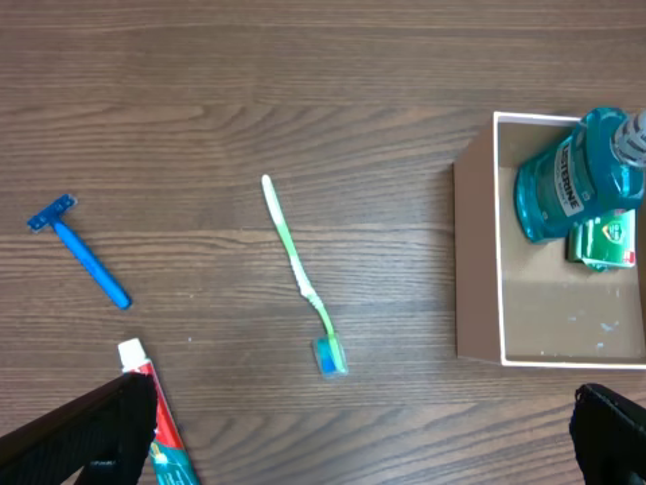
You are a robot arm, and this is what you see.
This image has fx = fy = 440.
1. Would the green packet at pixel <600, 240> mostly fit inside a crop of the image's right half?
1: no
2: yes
2
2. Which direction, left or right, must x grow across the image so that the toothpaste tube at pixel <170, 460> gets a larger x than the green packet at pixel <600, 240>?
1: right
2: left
2
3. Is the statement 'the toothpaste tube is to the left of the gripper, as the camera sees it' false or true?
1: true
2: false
1
